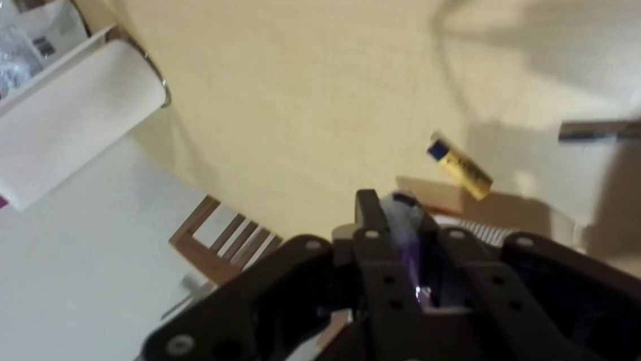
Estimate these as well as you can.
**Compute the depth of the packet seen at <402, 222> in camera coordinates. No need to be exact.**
Estimated at 15 cm.

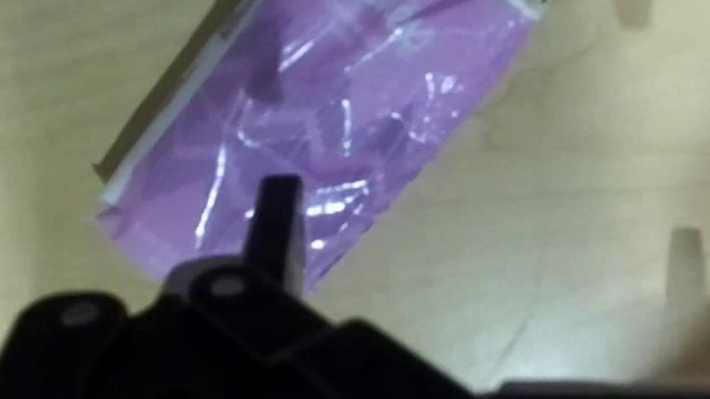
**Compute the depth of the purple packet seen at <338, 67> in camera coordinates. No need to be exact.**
Estimated at 19 cm.

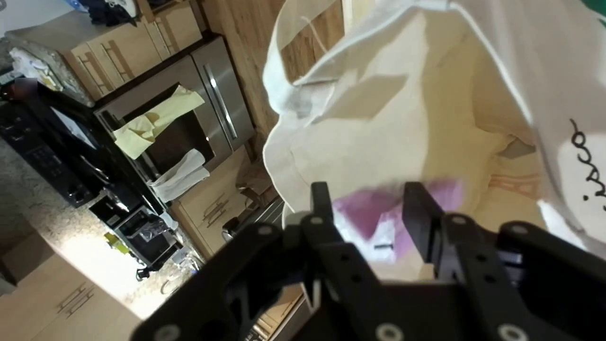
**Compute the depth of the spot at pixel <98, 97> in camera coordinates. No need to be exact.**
Estimated at 177 cm.

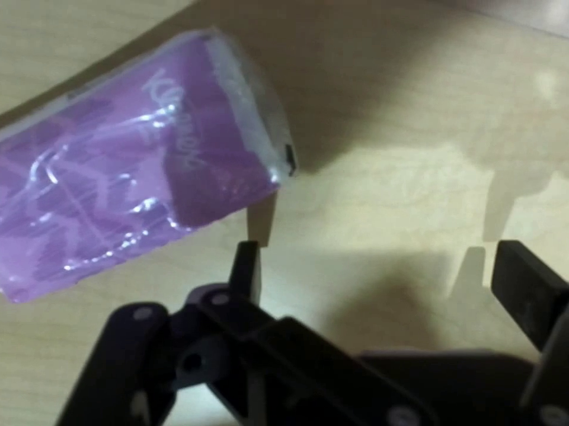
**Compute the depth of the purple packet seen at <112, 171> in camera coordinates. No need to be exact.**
Estimated at 14 cm.

